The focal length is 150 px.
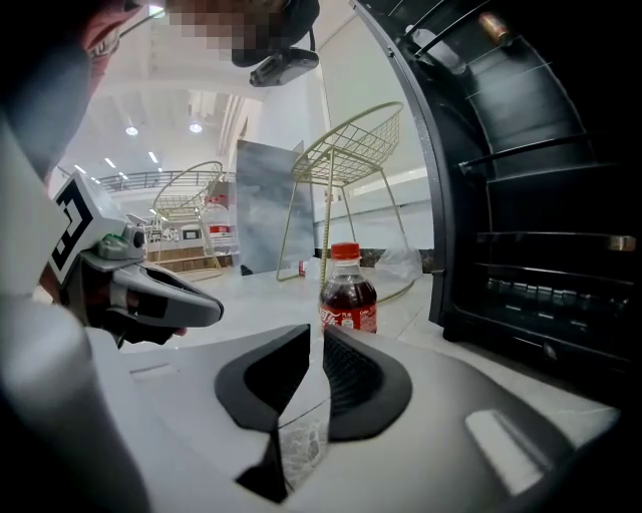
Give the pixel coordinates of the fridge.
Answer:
(542, 199)

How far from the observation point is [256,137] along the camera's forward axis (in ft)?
7.12

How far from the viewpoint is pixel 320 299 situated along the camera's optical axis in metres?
0.15

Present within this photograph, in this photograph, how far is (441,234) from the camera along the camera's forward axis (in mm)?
178

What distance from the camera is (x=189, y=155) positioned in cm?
357.9

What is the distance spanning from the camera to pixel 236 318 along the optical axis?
31.9 cm

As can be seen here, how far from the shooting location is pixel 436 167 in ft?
0.55

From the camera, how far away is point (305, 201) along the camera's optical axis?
3.365ft

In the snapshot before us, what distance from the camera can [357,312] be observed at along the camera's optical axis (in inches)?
5.03

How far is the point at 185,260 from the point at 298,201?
103.7 centimetres

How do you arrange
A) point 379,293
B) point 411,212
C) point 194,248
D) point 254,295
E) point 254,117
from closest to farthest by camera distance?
point 379,293 → point 254,295 → point 411,212 → point 194,248 → point 254,117

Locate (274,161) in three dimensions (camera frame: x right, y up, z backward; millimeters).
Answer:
(-279, 580, -880)

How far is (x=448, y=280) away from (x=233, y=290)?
63.8 centimetres

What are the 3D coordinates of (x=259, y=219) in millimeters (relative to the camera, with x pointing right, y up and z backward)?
(-339, 185, -844)

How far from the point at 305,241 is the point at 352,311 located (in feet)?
3.01

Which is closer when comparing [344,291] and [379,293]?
[344,291]

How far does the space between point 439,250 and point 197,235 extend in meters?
2.52

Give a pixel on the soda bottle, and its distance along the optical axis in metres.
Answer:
(347, 296), 0.132 metres

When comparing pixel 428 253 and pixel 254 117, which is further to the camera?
pixel 254 117
